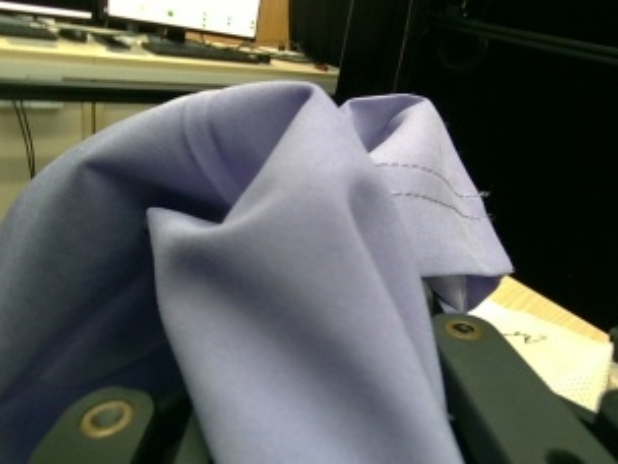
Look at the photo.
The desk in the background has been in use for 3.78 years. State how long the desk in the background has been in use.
3.78 years

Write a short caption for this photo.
A folded piece of lavender fabric with dark stitching hangs near a robot gripper, with a desk and monitors behind it.

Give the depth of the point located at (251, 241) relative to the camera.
Somewhere near 6.3 centimeters.

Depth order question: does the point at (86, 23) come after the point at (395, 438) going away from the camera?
Yes.

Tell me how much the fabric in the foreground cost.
I can't tell what the fabric cost from the photo.

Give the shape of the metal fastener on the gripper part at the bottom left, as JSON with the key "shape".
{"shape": "round"}

